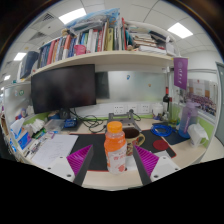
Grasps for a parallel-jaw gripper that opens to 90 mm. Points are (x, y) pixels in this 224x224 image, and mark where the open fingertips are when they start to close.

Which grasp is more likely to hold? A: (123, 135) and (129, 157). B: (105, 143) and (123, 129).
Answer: B

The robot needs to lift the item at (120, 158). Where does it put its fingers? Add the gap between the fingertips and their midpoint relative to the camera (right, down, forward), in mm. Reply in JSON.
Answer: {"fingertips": [[99, 132], [133, 137]], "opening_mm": 89, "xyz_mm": [7, 57, 211]}

